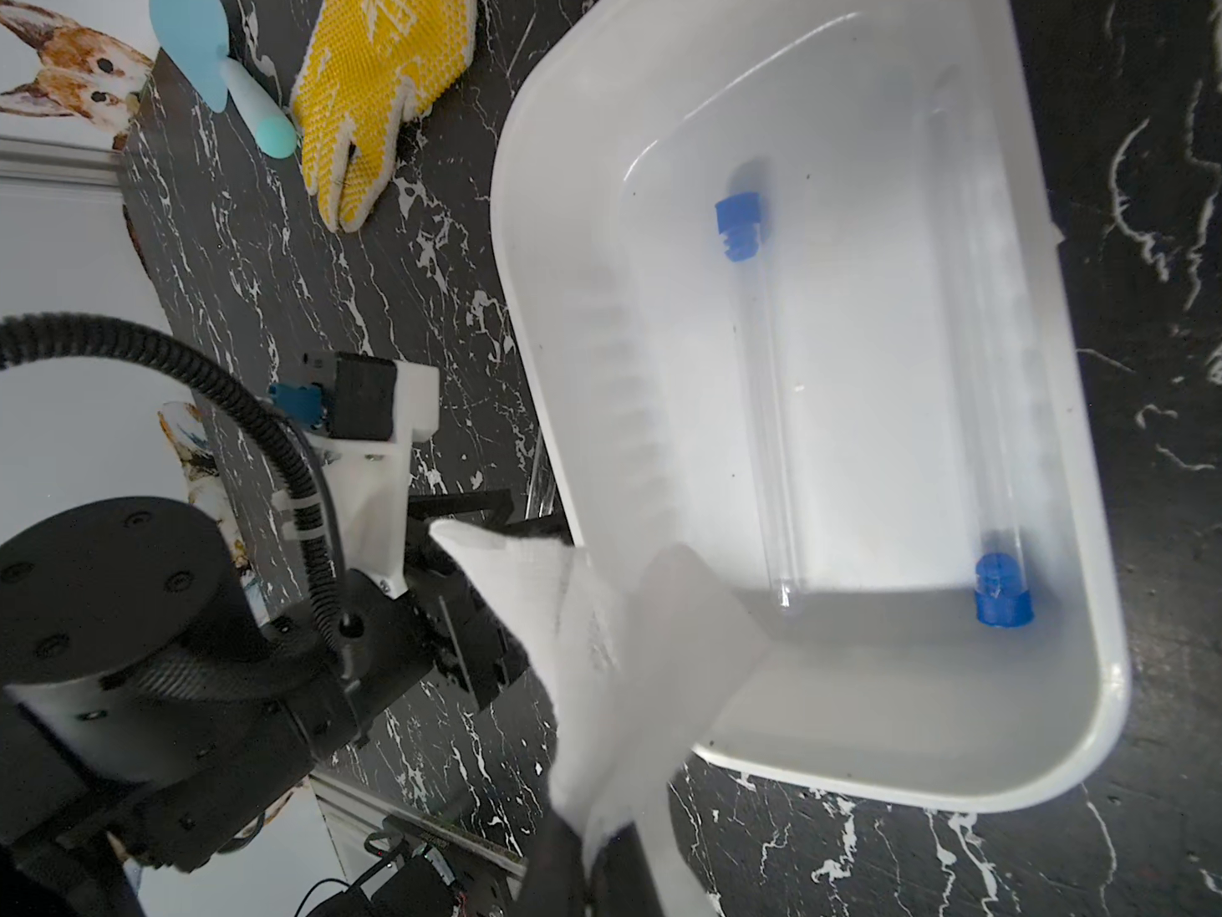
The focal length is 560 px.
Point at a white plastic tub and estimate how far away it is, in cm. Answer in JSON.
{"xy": [715, 84], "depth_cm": 21.0}
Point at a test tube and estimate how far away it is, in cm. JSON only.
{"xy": [743, 206], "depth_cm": 21.5}
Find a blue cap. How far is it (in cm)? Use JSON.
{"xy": [1005, 610], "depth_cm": 18.8}
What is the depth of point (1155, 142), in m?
0.149
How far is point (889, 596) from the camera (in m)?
0.223
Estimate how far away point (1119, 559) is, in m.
0.177
